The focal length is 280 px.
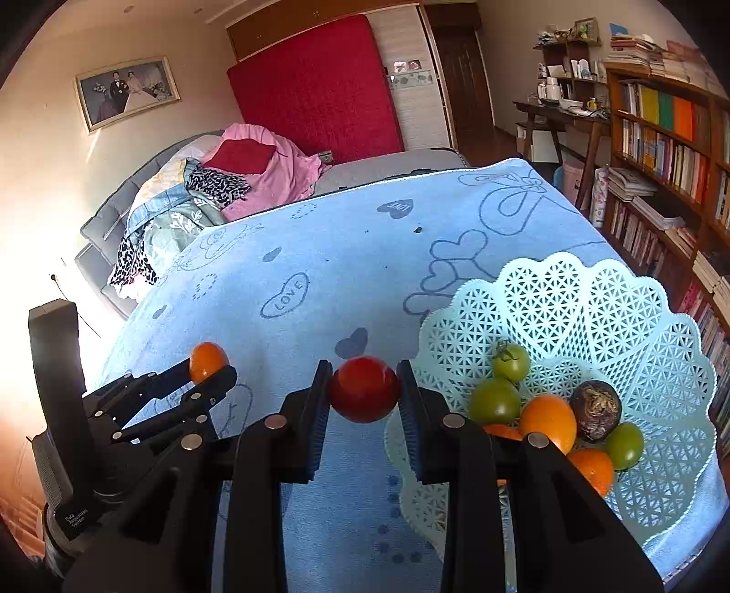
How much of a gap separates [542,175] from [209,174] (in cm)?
274.0

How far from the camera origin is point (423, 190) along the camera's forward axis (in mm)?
474

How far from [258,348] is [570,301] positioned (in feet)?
0.977

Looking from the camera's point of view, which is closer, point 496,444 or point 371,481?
point 496,444

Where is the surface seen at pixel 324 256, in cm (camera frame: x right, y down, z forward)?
(-5.2, -6.0, 38.8)

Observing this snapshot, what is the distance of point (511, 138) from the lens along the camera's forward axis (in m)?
3.335

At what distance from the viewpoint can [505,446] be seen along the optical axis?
6.7 centimetres

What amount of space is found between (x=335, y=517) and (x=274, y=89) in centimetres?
358.9

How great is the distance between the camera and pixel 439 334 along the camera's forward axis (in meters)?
0.185

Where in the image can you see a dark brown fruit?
(596, 411)

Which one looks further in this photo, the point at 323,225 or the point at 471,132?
the point at 471,132

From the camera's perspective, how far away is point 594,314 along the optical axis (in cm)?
15.8

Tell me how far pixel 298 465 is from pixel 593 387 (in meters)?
0.173

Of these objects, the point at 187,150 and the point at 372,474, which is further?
the point at 187,150

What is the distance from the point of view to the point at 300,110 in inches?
101.58

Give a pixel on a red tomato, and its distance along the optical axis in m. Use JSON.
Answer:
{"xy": [364, 389], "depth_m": 0.104}

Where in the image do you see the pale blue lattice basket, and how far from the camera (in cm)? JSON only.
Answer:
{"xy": [593, 310], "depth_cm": 15.9}

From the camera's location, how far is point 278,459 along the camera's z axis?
0.065 m

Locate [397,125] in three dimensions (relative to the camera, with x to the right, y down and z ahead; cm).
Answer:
(39.3, -189.6, 263.4)

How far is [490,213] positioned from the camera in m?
0.354
